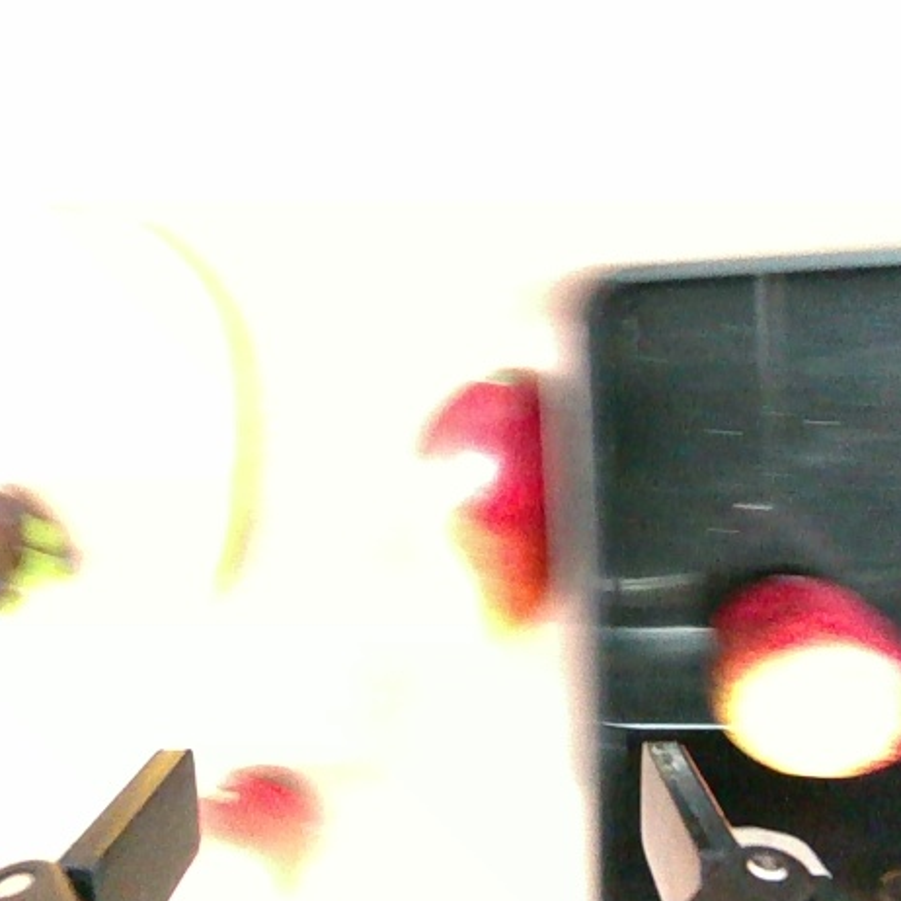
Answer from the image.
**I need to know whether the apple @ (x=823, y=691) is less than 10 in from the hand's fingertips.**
Yes.

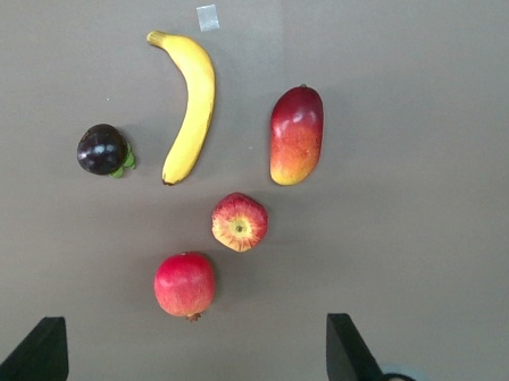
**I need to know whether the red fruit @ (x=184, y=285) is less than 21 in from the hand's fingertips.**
Yes.

